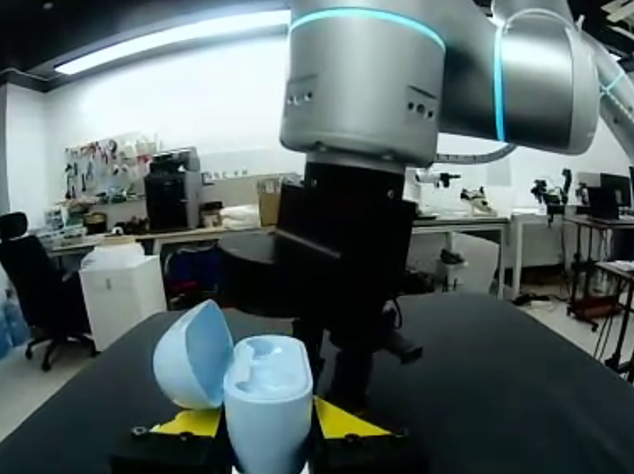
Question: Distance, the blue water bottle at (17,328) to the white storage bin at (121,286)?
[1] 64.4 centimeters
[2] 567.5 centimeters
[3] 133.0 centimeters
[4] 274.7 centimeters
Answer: [3]

